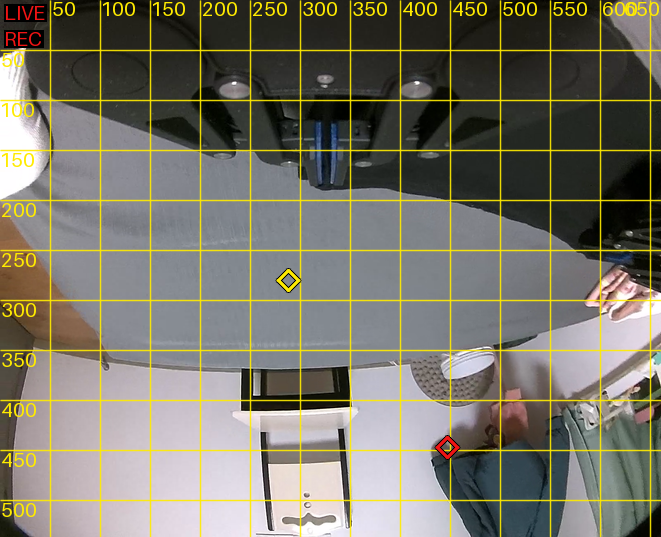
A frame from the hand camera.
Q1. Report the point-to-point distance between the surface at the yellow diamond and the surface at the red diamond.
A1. It comes to 56.5 inches.

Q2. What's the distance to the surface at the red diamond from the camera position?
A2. It's 46.6 inches away.

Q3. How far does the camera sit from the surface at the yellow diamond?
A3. About 11.0 inches.

